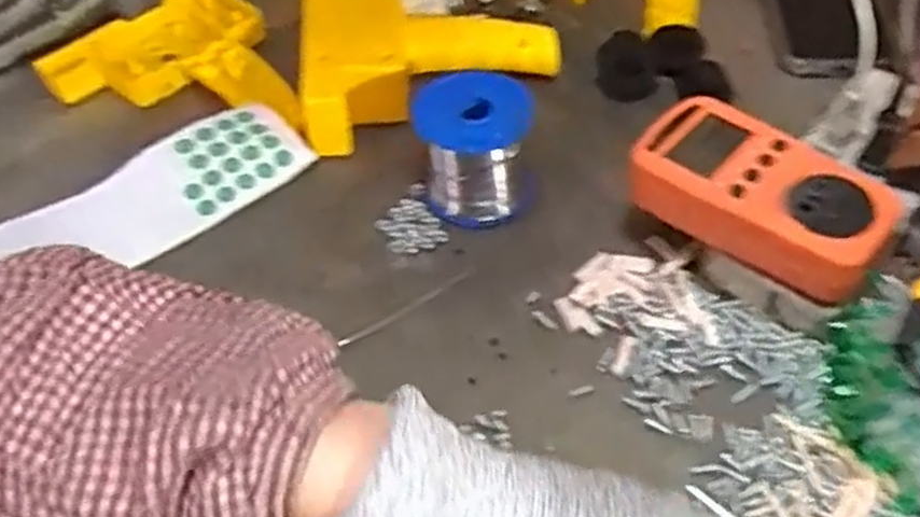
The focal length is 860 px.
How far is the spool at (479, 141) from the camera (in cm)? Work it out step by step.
Edge pixels: (474, 71), (474, 230)
Real size ≈ 8.9 cm
Size in the image = 230 - 71 = 159 px
Depth = focal length × real size / size in the image = 860 × 8.9 / 159 = 48.1 cm
